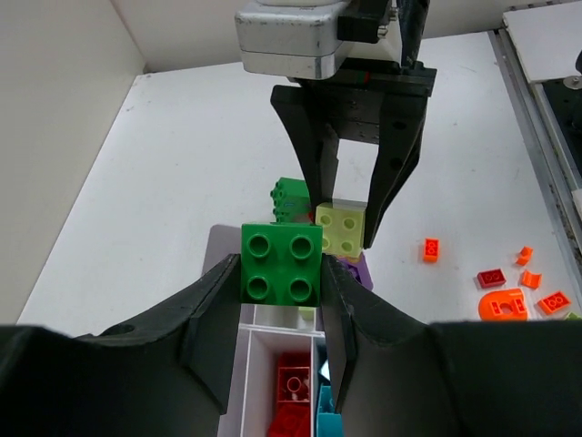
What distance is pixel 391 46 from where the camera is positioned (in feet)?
0.545

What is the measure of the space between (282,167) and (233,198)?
8.8 cm

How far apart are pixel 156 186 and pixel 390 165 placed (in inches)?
18.07

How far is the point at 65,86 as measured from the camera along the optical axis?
577 millimetres

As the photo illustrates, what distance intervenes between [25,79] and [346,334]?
627 millimetres

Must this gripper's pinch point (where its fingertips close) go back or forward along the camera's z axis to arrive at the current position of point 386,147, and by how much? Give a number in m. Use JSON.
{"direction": "forward", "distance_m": 0.051}

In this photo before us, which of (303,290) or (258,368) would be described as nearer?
(303,290)

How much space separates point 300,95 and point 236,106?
485mm

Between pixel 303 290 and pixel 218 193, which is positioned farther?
pixel 218 193

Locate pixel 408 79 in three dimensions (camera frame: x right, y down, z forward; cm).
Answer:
(5.7, -7.2, 17.7)

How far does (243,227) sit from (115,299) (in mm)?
417

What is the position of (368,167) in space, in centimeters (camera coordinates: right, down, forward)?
(10.9, -8.0, 51.5)

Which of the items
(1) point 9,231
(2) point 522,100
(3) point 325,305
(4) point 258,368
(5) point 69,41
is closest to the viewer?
(3) point 325,305

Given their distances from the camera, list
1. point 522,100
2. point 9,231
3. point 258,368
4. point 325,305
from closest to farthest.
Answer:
point 325,305 < point 258,368 < point 9,231 < point 522,100

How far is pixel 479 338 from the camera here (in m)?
0.033

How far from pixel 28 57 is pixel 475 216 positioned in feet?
2.162

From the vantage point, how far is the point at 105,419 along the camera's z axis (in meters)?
0.050

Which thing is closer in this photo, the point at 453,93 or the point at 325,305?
the point at 325,305

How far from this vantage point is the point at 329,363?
11.6 centimetres

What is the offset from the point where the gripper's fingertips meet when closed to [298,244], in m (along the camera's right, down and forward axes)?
(0.008, -0.008, -0.014)

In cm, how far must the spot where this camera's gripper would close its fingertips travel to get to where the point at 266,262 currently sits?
1.4

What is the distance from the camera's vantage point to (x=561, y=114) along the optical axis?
0.497 meters

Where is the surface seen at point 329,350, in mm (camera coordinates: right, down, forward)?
(12, 41, 114)

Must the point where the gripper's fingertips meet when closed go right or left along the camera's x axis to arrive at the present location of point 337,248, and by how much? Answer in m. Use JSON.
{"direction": "right", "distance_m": 0.035}

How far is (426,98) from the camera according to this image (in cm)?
17.4

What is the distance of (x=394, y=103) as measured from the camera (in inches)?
6.99

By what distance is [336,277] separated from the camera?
4.47 inches
